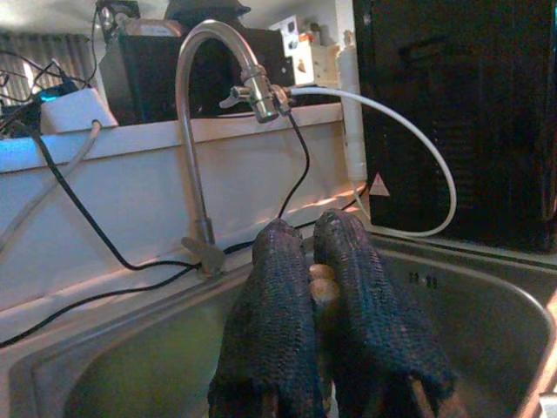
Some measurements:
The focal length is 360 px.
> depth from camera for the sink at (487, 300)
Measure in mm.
445
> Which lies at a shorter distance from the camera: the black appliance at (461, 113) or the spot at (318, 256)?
spot at (318, 256)
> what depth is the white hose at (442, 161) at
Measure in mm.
438
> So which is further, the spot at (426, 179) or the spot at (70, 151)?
spot at (426, 179)
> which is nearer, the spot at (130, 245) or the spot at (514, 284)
spot at (514, 284)
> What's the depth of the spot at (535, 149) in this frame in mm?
434
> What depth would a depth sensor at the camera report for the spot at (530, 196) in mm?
456
